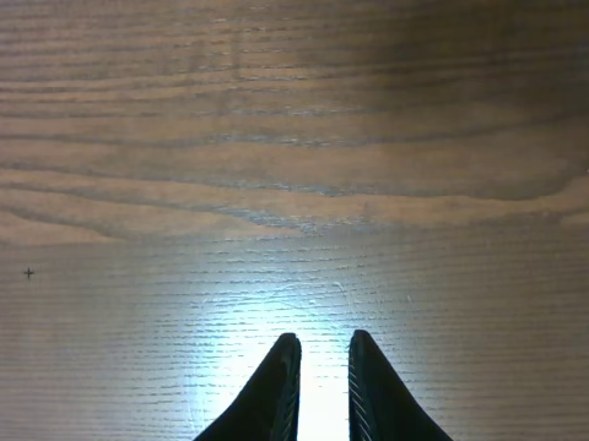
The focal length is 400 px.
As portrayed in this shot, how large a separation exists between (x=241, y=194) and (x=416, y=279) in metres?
0.11

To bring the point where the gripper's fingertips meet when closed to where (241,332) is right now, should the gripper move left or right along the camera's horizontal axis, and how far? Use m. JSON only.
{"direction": "left", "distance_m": 0.037}

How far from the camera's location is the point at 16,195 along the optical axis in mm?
239

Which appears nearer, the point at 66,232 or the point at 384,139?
the point at 384,139

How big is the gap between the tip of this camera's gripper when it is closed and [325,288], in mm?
126

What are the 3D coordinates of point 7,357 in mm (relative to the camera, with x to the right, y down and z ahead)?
(-172, 83, 252)

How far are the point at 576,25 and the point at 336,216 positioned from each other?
0.15m

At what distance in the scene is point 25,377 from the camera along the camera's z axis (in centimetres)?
25.2

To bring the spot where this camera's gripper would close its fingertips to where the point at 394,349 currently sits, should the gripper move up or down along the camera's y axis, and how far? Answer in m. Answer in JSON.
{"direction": "down", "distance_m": 0.038}

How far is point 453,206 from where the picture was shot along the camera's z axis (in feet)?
0.67

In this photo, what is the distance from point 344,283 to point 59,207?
6.60 inches

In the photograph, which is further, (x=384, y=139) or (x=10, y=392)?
(x=10, y=392)

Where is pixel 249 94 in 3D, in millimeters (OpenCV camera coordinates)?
(-24, -67, 214)

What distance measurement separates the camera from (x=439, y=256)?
0.21 meters

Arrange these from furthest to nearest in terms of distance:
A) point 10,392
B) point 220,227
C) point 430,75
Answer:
1. point 10,392
2. point 220,227
3. point 430,75

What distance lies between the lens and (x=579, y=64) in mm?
189

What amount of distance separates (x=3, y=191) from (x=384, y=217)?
218 millimetres

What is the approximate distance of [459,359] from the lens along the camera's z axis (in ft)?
0.70

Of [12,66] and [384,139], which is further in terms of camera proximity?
[12,66]

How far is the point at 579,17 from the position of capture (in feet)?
0.61

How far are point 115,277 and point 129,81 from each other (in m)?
0.11

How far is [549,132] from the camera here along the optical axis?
19.5cm

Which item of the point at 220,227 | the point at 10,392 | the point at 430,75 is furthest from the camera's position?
the point at 10,392

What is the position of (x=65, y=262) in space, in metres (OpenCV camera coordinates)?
(-0.132, 0.025, 0.240)

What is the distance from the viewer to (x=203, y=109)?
219mm

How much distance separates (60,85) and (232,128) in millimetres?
100

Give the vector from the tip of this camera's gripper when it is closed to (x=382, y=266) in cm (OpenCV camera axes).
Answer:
(4.1, -0.9, 12.0)
